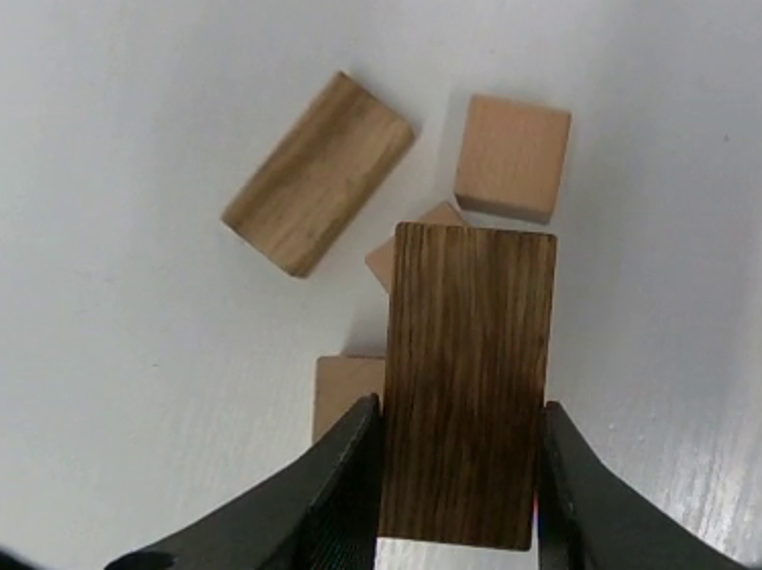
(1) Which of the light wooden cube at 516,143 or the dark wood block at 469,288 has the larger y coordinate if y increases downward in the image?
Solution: the dark wood block
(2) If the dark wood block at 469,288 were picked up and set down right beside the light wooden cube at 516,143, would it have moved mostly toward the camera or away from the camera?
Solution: away from the camera
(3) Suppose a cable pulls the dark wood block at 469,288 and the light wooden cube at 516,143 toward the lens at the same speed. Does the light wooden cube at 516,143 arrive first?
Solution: no
